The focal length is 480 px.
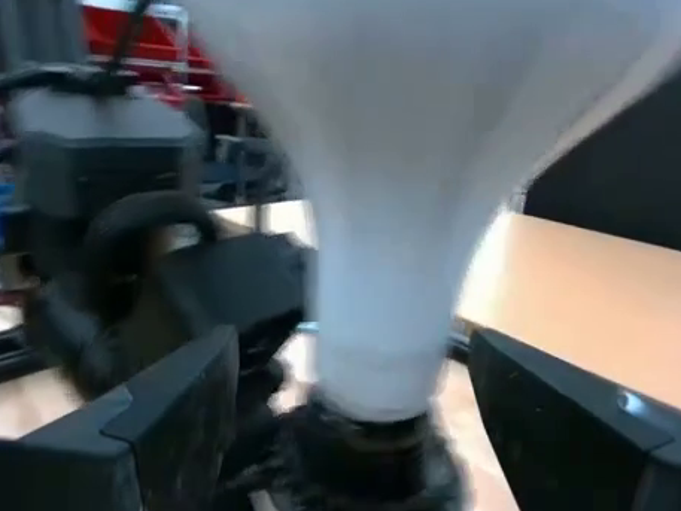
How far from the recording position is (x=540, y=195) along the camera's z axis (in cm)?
133.8

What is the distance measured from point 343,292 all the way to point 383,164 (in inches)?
1.21

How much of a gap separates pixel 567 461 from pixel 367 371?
0.142 ft

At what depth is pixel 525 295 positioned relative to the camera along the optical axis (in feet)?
2.537

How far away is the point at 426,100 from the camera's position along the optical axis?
0.247 ft

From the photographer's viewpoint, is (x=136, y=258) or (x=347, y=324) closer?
(x=347, y=324)

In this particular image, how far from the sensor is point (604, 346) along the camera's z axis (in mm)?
634

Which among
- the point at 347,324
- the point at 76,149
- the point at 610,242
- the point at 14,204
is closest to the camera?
the point at 347,324

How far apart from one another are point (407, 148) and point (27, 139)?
139mm

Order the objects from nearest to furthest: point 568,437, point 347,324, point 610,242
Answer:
point 568,437 < point 347,324 < point 610,242

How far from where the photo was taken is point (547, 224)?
127.1 cm

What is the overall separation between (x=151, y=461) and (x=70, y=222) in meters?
0.135

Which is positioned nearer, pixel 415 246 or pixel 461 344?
pixel 415 246

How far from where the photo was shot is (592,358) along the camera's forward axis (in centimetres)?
59.9

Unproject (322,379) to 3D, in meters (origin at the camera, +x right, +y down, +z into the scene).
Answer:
(-0.005, 0.030, 0.115)

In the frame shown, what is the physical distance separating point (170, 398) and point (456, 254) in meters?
0.060

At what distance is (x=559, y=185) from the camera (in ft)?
4.243

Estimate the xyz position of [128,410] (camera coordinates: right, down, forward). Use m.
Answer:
(-0.029, 0.021, 0.063)

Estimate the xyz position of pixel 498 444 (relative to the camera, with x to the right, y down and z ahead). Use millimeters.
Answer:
(30, 36, 94)

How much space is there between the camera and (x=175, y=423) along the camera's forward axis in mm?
66

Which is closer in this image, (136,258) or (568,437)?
(568,437)

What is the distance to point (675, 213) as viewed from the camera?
1.117m
